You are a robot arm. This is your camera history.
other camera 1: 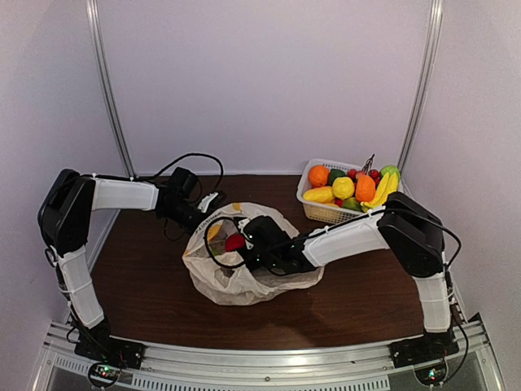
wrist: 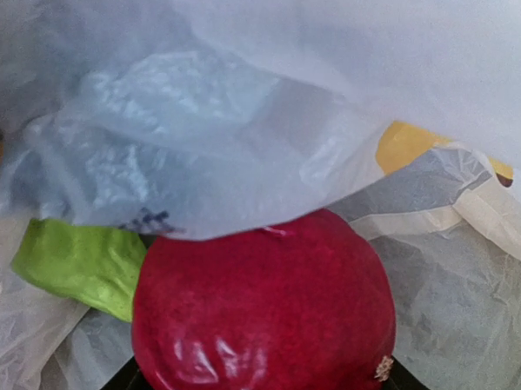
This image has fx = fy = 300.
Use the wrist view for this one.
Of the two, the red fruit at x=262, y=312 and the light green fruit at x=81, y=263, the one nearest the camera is the red fruit.
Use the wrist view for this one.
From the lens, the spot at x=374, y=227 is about 13 cm away.
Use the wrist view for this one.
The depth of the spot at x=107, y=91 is 5 cm.
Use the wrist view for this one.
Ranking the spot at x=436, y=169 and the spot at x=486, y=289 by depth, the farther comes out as the spot at x=436, y=169.
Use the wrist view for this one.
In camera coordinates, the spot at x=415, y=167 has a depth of 14 cm.
